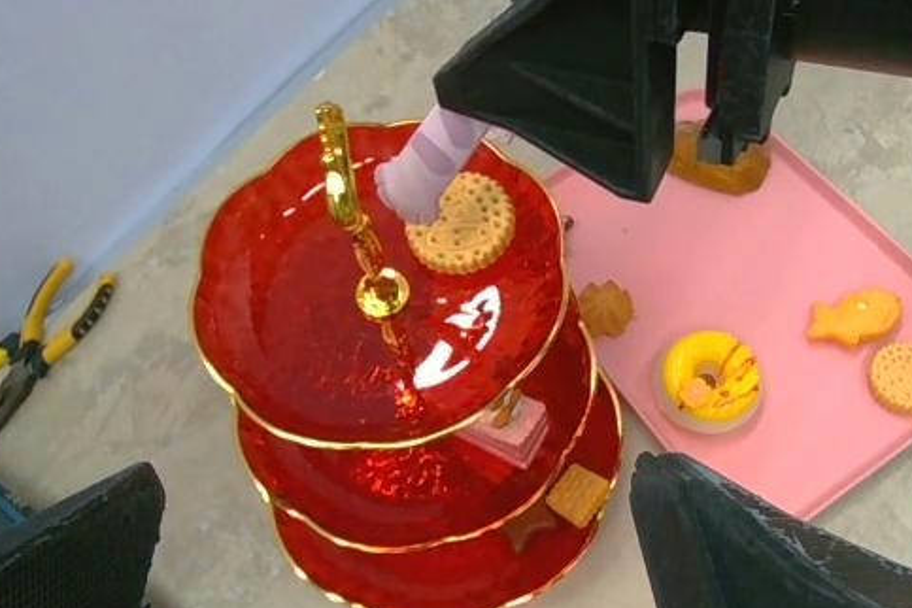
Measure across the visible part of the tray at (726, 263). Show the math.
Real size: about 25.8 cm
Edge pixels: (618, 198), (899, 450)
Apparent size = sqrt((899 - 618)^2 + (450 - 198)^2) = 377 px
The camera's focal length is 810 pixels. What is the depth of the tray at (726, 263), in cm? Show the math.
Distance from the camera = focal length * real size / apparent size = 810 * 25.8 / 377 = 55.4 cm
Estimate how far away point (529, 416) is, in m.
0.399
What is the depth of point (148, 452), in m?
0.589
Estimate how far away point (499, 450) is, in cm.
40.7
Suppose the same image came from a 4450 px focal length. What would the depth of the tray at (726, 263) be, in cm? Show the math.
Distance from the camera = focal length * real size / apparent size = 4450 * 25.8 / 377 = 304.5 cm
